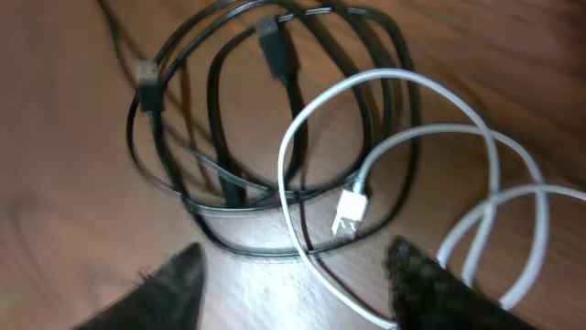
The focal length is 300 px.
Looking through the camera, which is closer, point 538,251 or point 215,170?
point 538,251

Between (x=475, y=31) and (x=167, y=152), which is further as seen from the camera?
(x=167, y=152)

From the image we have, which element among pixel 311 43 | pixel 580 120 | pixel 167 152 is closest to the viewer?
pixel 580 120

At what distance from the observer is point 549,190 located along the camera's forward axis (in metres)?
0.141

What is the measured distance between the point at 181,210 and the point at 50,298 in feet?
0.536

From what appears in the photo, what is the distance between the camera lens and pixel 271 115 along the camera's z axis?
189 millimetres

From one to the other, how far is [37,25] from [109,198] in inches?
6.87

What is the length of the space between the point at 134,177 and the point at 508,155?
24.2 cm

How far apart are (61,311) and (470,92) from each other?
34.7 centimetres

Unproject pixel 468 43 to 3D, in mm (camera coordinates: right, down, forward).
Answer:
(92, -62, 153)

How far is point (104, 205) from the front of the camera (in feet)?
0.776

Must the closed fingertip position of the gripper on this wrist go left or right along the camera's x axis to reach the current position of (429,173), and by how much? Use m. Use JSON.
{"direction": "right", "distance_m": 0.075}

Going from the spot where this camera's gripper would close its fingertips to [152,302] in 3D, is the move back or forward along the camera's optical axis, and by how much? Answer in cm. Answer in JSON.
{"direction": "back", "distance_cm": 2.3}

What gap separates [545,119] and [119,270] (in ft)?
0.958

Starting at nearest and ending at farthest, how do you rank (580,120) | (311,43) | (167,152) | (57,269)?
(580,120), (311,43), (167,152), (57,269)

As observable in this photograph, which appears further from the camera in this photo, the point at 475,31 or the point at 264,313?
the point at 264,313

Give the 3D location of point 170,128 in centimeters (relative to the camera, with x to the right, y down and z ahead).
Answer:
(-8.7, -2.5, 21.5)

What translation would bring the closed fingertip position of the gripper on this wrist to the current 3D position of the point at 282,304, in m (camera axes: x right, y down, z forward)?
(-0.005, 0.054, 0.091)

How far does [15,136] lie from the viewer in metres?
0.274

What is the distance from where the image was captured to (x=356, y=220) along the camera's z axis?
170 millimetres

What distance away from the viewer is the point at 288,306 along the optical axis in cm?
18.5

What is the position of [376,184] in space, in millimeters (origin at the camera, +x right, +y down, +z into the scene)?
(49, 12, 168)

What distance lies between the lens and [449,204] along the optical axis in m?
0.156

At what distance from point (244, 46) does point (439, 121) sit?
12.9 cm

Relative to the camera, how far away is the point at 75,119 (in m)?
0.248

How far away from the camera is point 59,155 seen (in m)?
0.254

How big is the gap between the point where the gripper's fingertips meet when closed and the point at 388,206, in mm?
90
